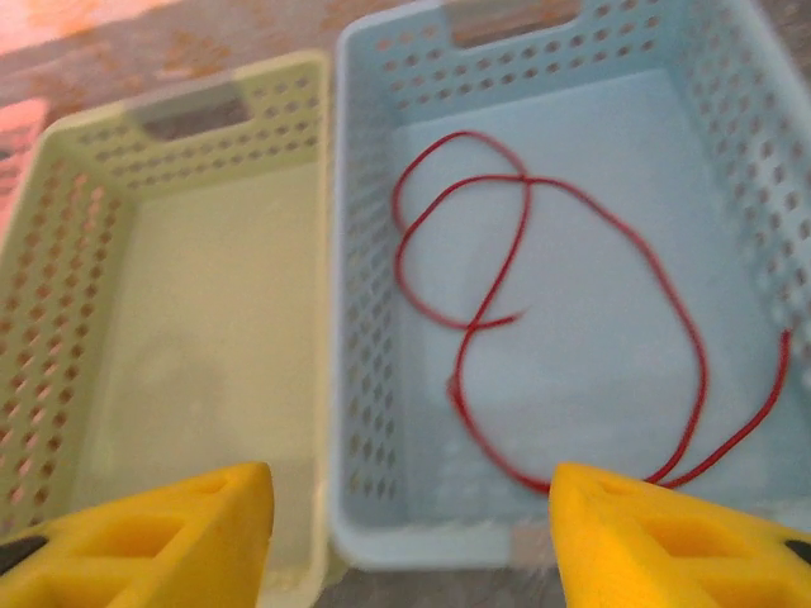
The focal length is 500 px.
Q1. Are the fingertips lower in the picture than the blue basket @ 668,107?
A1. yes

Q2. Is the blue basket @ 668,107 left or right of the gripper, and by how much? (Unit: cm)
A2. right: 16.3 cm

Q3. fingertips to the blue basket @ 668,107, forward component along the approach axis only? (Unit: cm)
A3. about 26.6 cm

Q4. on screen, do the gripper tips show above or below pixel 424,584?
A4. above

